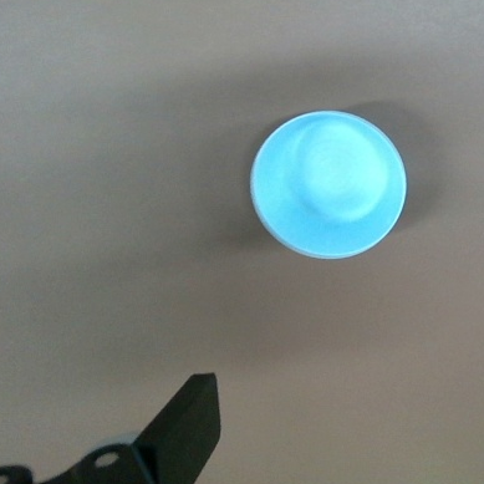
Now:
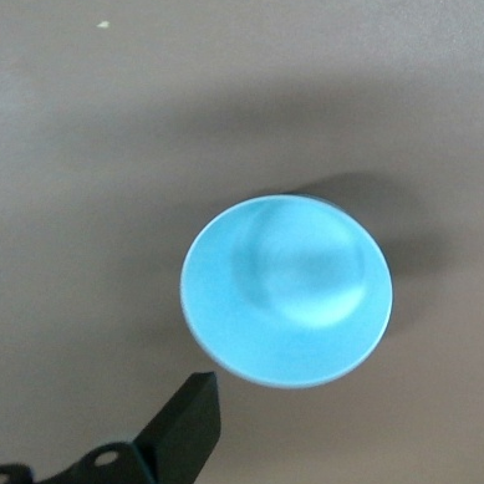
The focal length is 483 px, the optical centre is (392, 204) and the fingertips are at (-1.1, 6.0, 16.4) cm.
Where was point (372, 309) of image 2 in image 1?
[388, 204]
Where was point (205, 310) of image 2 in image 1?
[266, 200]
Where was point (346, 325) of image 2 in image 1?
[366, 218]
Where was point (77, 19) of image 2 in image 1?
out of view
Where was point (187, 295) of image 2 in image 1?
[256, 186]
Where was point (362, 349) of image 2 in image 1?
[380, 229]
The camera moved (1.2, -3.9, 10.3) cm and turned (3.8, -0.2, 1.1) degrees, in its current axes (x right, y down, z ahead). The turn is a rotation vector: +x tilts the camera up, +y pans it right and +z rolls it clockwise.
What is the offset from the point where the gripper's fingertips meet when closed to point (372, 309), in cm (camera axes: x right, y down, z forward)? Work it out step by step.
In image 1: (388, 204)
Lens distortion: small
Corrected for the turn = (388, 204) rotated by (-3.8, 0.2, -1.1) degrees = (390, 236)
Disparity in y = 236 - 309 = -73 px
Pixels from centre = 236 - 204 = 32 px
Depth = (focal length · move down - pixels from centre · move ahead) / disparity = (483 · (-3.9) - 32 · 10.3) / (-73) = (-1883.7 - 329.6) / (-73) = -2213.3 / (-73) = 30.3 cm
Right of the camera = (x - centre x) · depth / focal length = (372 - 392) · 30.3 / 483 = -1.3 cm
Down from the camera = (y - centre y) · depth / focal length = (309 - 204) · 30.3 / 483 = 6.6 cm
Offset = (right, down, depth) - fingertips = (-1.3, 6.6, 30.3) - (-1.1, 6.0, 16.4) = (-0.2, 0.6, 13.9) cm
Between the fingers? no
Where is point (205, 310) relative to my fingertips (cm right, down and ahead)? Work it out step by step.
In image 1: (266, 200)
Lens distortion: small
Corrected for the turn = (266, 200) rotated by (-3.8, 0.2, -1.1) degrees = (268, 234)
Disparity in y = 234 - 310 = -76 px
Pixels from centre = 234 - 204 = 30 px
Depth = (focal length · move down - pixels from centre · move ahead) / disparity = (483 · (-3.9) - 30 · 10.3) / (-76) = (-1883.7 - 309) / (-76) = -2192.7 / (-76) = 28.9 cm
Right of the camera = (x - centre x) · depth / focal length = (205 - 392) · 28.9 / 483 = -11.2 cm
Down from the camera = (y - centre y) · depth / focal length = (310 - 204) · 28.9 / 483 = 6.3 cm
Offset = (right, down, depth) - fingertips = (-11.2, 6.3, 28.9) - (-1.1, 6.0, 16.4) = (-10.1, 0.3, 12.5) cm
Between the fingers? no
